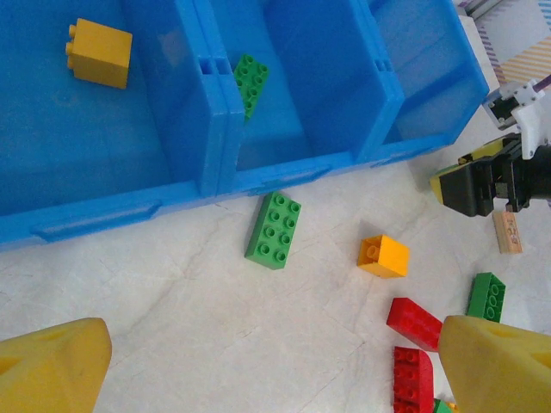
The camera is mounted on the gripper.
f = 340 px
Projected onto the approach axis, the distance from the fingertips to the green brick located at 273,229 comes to 0.189 metres.
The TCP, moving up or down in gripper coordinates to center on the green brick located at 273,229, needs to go 0.074 metres down.
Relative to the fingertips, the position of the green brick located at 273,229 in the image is higher.
